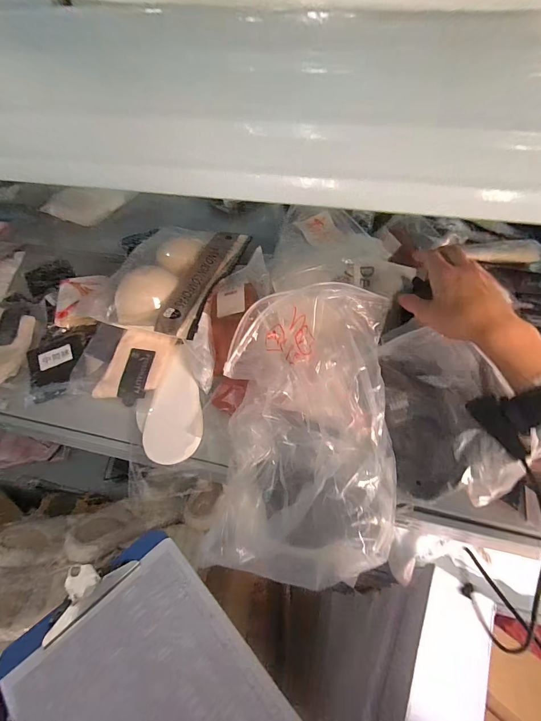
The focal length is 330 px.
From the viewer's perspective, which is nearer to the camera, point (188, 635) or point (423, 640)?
point (188, 635)

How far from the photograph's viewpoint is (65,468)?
975 mm

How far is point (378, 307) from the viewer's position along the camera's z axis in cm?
45.4

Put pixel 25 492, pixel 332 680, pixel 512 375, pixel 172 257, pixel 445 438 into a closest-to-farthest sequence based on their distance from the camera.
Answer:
pixel 512 375 < pixel 445 438 < pixel 172 257 < pixel 332 680 < pixel 25 492

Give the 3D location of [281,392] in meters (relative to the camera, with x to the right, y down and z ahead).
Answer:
(0.013, 0.038, 0.393)

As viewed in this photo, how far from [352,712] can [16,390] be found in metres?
0.814

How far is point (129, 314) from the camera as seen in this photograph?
537 millimetres

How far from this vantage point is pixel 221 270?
61.8 centimetres

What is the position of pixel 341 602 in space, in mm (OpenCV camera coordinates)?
(180, 614, 839)

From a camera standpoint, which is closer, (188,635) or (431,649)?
(188,635)

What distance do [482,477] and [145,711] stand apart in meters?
0.434

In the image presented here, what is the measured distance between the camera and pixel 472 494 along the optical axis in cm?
38.3

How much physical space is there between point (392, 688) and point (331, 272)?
2.354 feet

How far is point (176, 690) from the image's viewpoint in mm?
361

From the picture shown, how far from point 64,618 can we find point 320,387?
41.2 centimetres

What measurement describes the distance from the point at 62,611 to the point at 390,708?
1.795 ft

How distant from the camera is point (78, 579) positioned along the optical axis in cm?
41.5

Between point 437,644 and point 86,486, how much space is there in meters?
0.953

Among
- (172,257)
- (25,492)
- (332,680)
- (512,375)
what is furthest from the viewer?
(25,492)

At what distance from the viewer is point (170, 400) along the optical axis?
486 mm

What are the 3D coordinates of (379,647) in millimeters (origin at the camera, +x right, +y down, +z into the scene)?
(216, 568, 653)

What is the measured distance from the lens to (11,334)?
557 mm

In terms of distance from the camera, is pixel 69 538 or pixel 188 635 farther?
pixel 69 538
